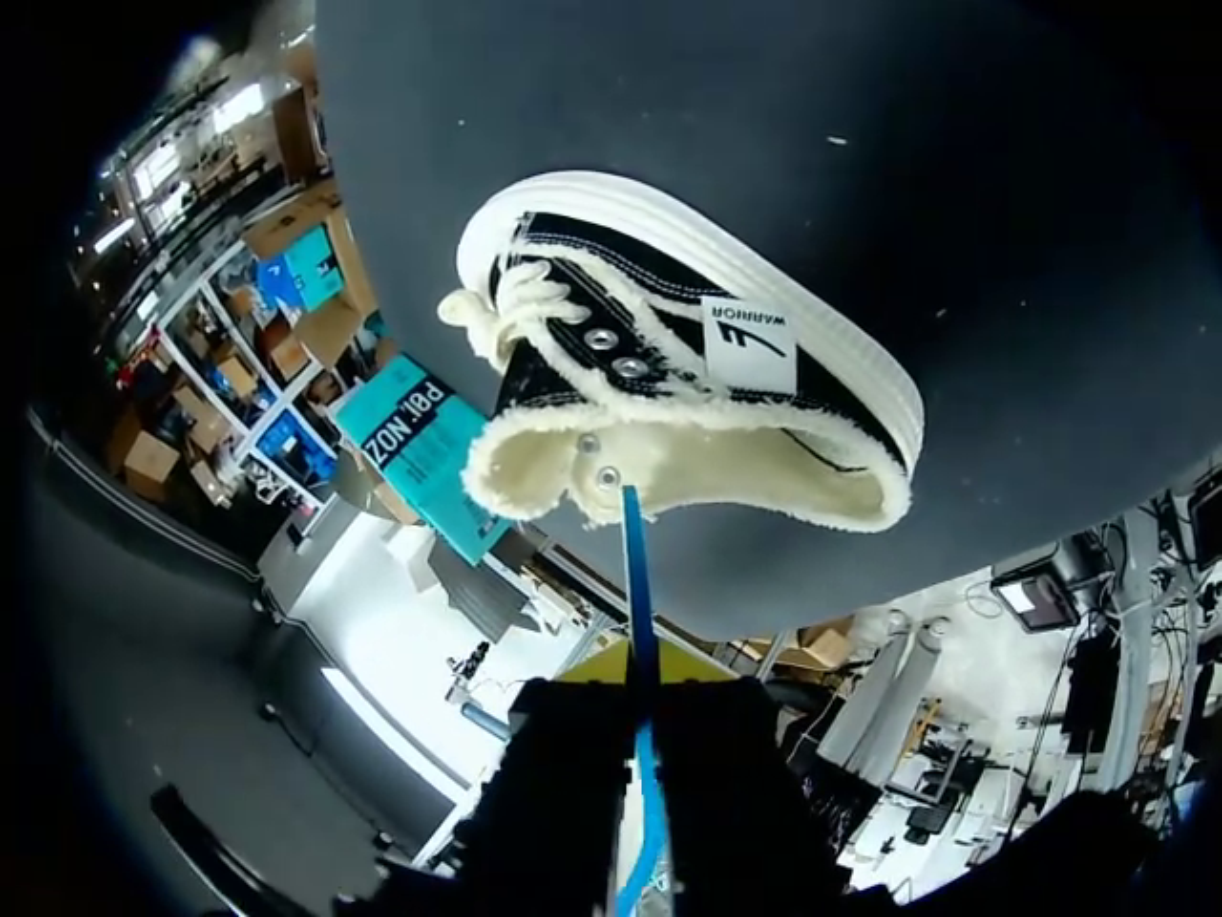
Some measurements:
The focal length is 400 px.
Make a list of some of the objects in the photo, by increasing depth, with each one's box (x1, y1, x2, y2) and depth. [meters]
1. black and white shoe: [439, 172, 924, 531], 0.130 m
2. teal box: [338, 355, 510, 564], 0.470 m
3. cardboard box: [325, 206, 378, 315], 1.043 m

